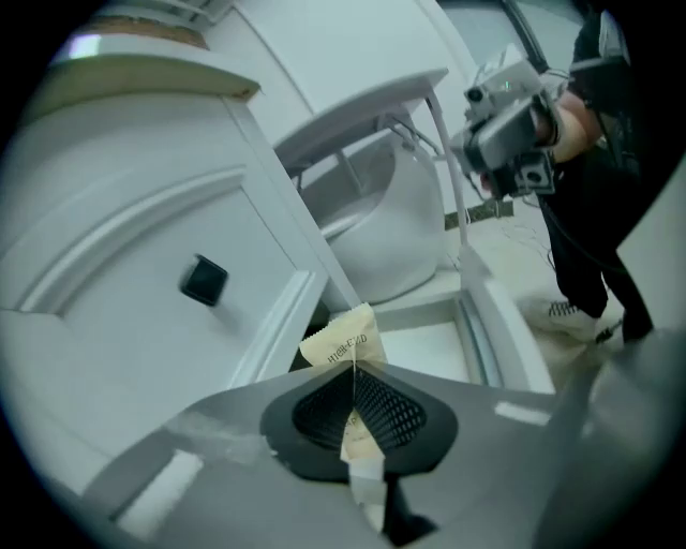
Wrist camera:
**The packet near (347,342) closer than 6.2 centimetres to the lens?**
No.

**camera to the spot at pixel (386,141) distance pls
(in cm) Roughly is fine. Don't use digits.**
Seventy-eight centimetres.

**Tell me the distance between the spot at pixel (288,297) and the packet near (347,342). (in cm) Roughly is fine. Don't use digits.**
Ten centimetres.

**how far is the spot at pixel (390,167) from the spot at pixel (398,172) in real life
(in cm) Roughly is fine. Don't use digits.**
Six centimetres.

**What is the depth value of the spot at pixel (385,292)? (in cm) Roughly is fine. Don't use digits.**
Seventy-eight centimetres.

